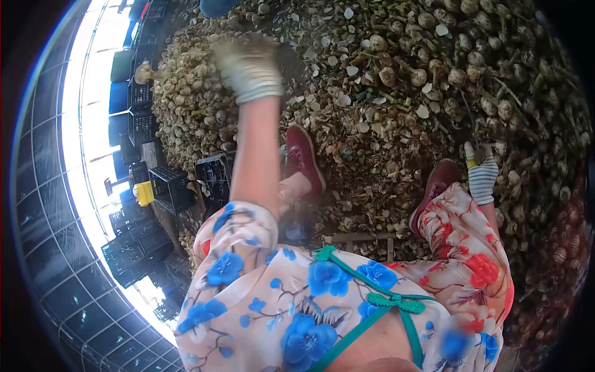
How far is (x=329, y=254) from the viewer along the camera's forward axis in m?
0.229

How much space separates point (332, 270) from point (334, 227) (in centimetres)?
50.4

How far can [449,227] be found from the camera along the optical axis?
292mm

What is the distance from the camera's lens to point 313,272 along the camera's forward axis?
0.201 metres

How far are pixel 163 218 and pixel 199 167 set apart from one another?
2.071 meters

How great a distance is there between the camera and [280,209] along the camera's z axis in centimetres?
47.6

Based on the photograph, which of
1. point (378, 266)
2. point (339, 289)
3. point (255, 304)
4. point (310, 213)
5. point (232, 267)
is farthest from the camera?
point (310, 213)

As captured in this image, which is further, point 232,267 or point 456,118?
point 456,118

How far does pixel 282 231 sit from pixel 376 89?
63.3cm

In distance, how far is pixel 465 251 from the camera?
19.0 cm

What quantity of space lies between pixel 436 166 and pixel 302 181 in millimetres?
393

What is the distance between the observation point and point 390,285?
193 millimetres

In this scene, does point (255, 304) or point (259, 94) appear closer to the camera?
point (255, 304)

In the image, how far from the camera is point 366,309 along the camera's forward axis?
16.4cm

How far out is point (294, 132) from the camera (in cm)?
56.8

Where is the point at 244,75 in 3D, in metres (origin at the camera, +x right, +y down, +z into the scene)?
(-0.098, -0.165, 0.233)

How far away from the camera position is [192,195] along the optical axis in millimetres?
1466

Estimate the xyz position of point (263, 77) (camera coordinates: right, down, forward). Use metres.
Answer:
(-0.073, -0.170, 0.254)

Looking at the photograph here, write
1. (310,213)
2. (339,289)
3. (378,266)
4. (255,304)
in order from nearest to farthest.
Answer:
(255,304) < (339,289) < (378,266) < (310,213)

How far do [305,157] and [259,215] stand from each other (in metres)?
0.345

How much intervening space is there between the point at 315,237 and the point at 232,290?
1.978 feet

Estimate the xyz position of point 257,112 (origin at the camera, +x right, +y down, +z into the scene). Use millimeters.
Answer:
(-84, -120, 278)

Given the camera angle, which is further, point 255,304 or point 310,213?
point 310,213
